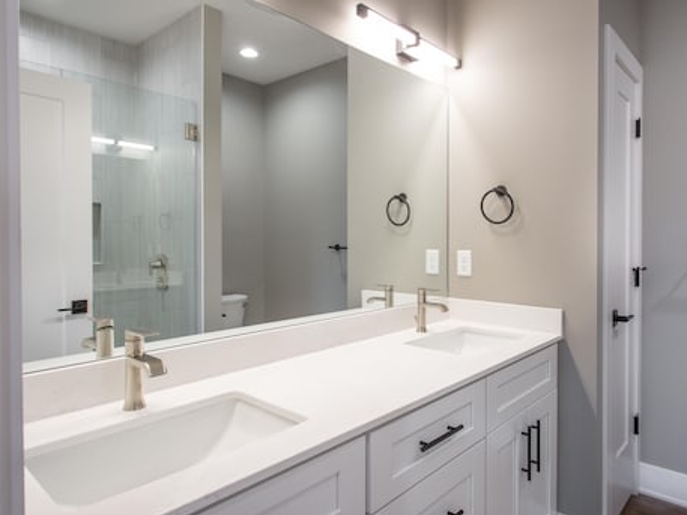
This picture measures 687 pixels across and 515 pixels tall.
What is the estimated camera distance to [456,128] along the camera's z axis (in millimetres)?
2131

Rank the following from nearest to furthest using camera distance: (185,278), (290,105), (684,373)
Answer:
(185,278), (290,105), (684,373)

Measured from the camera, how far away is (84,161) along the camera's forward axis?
3.73 ft

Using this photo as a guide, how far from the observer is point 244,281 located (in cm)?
148

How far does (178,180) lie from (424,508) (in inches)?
42.8

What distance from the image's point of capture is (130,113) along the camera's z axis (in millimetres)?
1193

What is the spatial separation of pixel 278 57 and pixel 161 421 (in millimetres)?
1150

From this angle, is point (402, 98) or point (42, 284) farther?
point (402, 98)

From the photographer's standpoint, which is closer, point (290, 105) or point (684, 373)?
point (290, 105)

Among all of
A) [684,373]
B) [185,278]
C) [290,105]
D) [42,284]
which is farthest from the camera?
[684,373]

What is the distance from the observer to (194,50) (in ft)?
4.41

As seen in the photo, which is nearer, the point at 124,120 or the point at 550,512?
the point at 124,120

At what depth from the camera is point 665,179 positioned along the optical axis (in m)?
2.05

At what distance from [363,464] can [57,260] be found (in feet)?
2.74

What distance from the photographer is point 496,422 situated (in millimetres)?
1409

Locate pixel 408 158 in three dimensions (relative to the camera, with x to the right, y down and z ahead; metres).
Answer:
(0.31, -0.47, 2.10)

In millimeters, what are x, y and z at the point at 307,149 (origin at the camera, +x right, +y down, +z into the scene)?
(-127, -400, 1681)

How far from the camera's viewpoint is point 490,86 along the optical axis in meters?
1.98

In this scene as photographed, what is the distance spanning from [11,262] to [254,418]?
0.79 m

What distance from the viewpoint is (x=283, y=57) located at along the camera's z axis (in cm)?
154

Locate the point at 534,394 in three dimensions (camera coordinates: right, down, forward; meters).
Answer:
(0.71, 0.51, 1.63)

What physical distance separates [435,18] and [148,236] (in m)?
1.67

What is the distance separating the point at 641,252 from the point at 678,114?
2.25 feet
